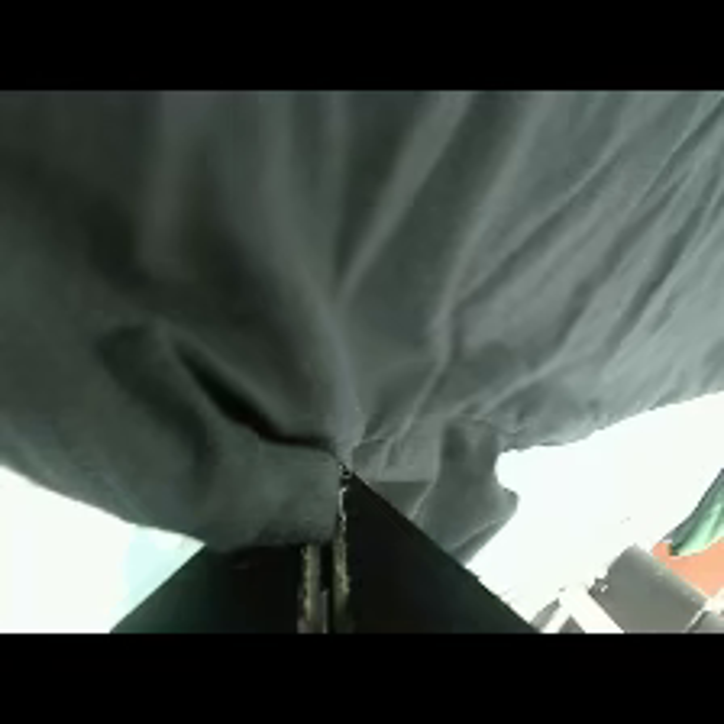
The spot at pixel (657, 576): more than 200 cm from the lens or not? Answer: no
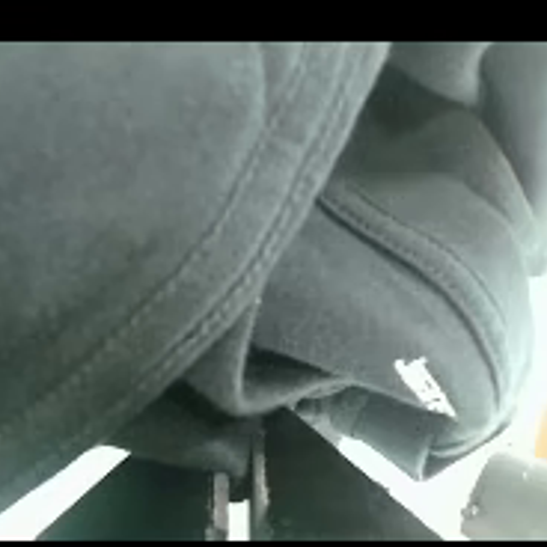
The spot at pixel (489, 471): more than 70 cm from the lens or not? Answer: no
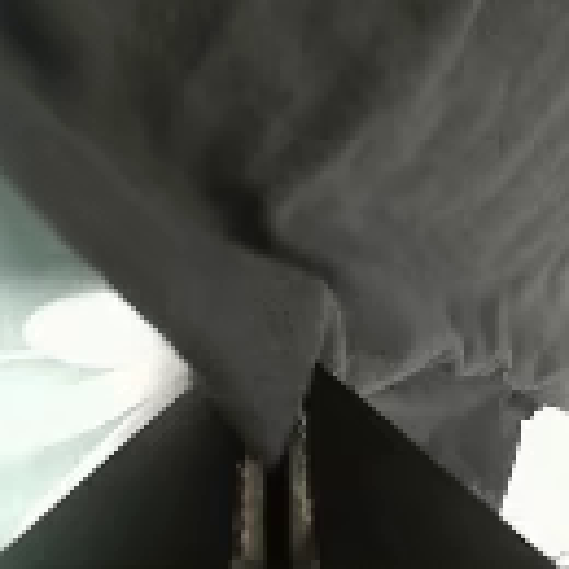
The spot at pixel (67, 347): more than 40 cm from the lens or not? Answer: no
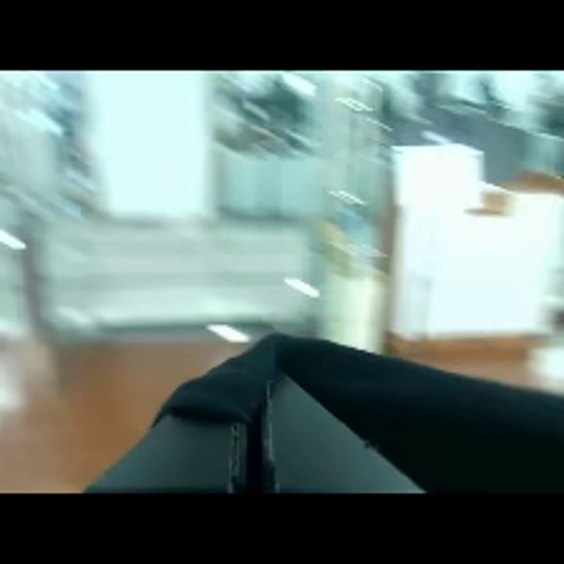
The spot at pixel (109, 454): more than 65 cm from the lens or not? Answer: yes
